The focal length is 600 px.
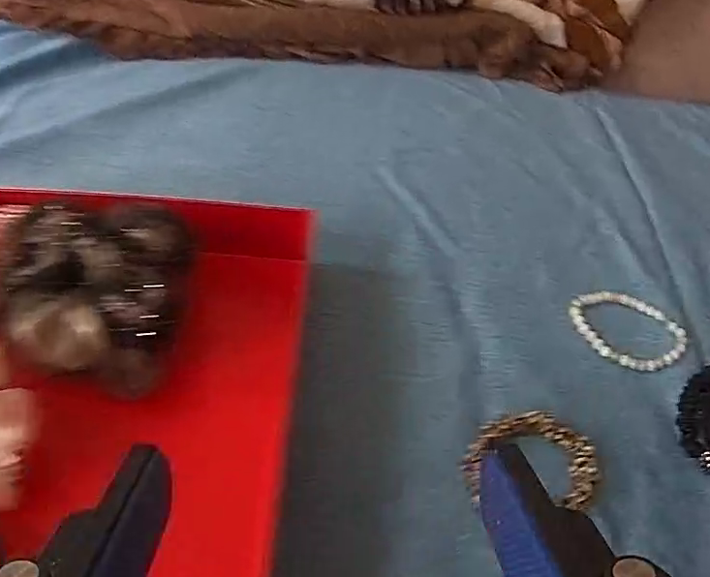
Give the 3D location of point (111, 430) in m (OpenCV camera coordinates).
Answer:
(-0.102, 0.060, 0.231)

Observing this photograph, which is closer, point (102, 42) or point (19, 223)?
point (19, 223)

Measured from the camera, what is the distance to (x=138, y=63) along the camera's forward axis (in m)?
0.46

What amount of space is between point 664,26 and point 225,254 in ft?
1.57

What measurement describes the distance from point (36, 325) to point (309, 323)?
0.13 meters

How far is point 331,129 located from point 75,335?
24.1 centimetres

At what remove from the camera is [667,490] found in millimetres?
236

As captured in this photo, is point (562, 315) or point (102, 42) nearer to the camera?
point (562, 315)

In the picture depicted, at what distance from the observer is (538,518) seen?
0.281 feet

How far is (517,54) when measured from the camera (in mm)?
486

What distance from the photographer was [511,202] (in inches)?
14.35

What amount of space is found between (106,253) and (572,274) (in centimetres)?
24.7

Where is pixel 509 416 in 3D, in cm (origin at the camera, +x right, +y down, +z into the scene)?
(6.9, 5.7, 25.7)

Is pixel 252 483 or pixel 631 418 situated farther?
pixel 631 418

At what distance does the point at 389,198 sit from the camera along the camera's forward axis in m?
0.36

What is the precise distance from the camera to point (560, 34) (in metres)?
0.47

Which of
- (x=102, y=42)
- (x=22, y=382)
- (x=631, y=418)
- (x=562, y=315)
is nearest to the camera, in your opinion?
(x=22, y=382)

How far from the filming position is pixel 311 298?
0.976 ft

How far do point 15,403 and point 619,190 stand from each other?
0.39 m

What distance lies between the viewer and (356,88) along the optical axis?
17.77 inches

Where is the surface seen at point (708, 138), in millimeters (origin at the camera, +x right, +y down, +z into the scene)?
(326, -138, 466)

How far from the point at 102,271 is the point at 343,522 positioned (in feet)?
0.46

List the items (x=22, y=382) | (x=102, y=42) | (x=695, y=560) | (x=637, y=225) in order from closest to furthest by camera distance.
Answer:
(x=695, y=560) < (x=22, y=382) < (x=637, y=225) < (x=102, y=42)
